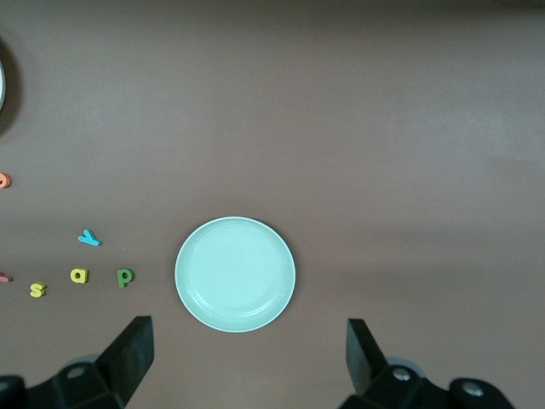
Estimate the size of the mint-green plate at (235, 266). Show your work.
True span: about 19.8 cm
Opposite edges: (174, 274), (295, 274)
Apparent span = 295 - 174 = 121 px
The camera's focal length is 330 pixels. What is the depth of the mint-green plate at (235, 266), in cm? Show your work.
Depth = focal length * true span / apparent span = 330 * 19.8 / 121 = 54.0 cm
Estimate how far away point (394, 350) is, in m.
0.58
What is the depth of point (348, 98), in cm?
53.0
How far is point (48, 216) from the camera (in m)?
0.56
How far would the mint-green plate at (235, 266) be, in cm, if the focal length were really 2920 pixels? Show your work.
Depth = focal length * true span / apparent span = 2920 * 19.8 / 121 = 477.8 cm
